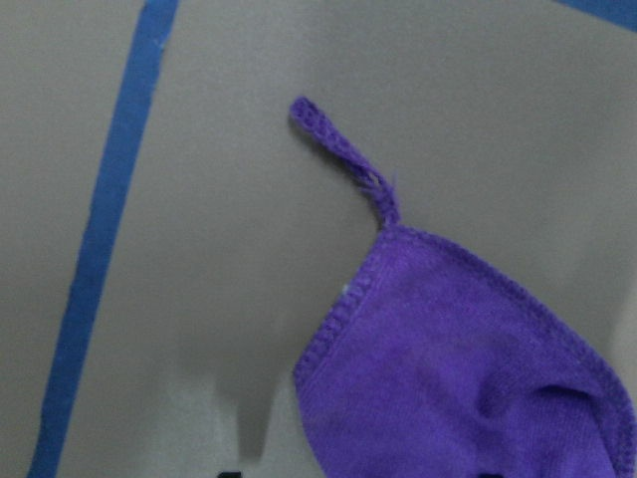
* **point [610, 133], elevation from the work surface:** 0 mm.
